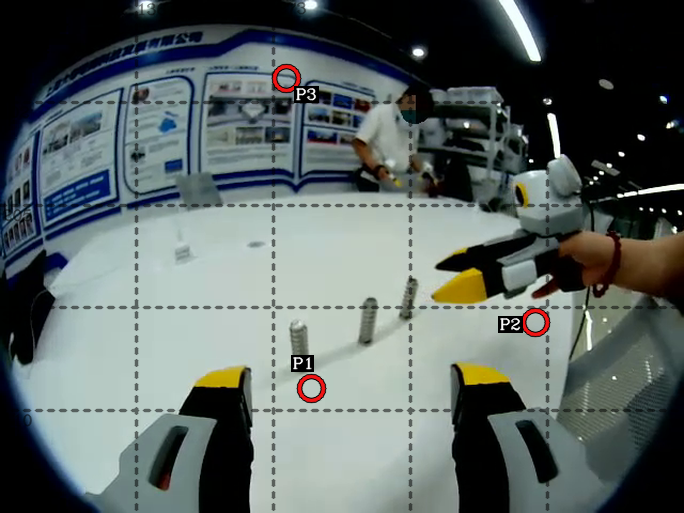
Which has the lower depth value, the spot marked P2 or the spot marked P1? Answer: The spot marked P1 sits closer.
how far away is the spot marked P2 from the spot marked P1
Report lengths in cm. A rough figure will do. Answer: About 36 centimeters.
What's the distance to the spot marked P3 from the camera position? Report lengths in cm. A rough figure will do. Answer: It's roughly 165 centimeters from the lens.
